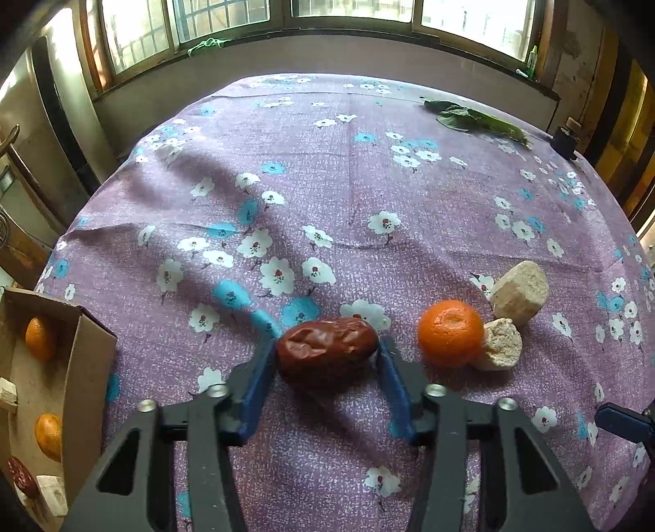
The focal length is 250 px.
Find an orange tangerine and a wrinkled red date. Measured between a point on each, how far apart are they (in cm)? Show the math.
Orange tangerine: pixel (450, 332), depth: about 10.5 cm
Wrinkled red date: pixel (326, 348), depth: about 9.9 cm
Gap across the image: about 5.8 cm
Depth gap = 10.5 - 9.9 = 0.6 cm
Total distance = sqrt(gap across the image^2 + depth gap^2) = sqrt(5.8^2 + 0.6^2) = 5.8 cm
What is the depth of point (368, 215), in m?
0.176
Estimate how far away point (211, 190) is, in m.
0.198
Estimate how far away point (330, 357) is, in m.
0.098
